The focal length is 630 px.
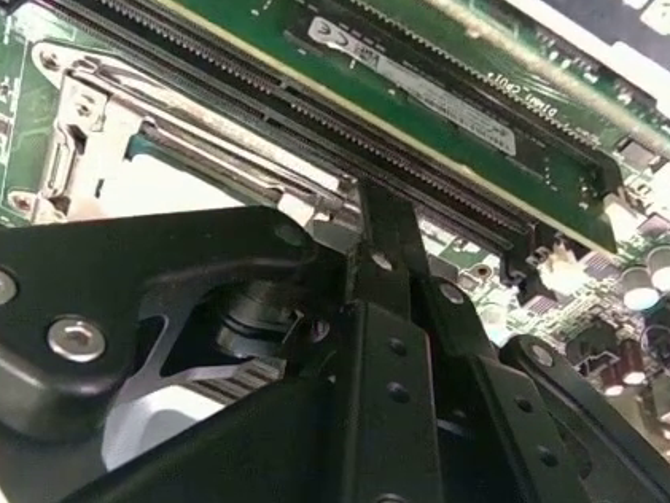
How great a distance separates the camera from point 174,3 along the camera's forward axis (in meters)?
0.10

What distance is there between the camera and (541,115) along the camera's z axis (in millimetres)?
144

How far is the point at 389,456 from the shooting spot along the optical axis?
7.1 cm

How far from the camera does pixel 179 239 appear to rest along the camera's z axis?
0.10 metres

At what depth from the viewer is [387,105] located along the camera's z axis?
11.8 cm

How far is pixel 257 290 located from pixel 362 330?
0.02 metres

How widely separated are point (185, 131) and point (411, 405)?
4.18 inches

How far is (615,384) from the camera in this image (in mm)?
185

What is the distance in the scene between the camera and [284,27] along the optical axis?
11.7 cm

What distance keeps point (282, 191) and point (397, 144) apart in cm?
3.5

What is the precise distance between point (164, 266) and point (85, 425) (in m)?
0.03

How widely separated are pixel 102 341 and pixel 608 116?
0.06 metres

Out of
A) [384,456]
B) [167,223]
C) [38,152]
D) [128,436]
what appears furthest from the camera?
[128,436]

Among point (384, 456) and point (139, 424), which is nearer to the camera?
point (384, 456)

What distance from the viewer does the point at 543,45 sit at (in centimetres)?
6.2

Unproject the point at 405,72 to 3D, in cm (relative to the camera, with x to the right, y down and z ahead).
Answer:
(1.4, -3.6, 12.7)

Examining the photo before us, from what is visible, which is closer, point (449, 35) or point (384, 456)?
point (384, 456)

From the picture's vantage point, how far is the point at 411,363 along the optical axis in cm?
8.9

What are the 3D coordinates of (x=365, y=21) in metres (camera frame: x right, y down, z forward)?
(0.006, -0.048, 0.131)

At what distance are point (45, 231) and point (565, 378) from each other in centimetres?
8.9

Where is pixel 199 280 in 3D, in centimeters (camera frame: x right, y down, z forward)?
(-2.0, 0.4, 9.3)

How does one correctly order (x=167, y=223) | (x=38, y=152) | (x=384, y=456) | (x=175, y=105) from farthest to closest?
1. (x=38, y=152)
2. (x=175, y=105)
3. (x=167, y=223)
4. (x=384, y=456)

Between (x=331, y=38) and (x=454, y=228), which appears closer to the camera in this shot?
(x=331, y=38)
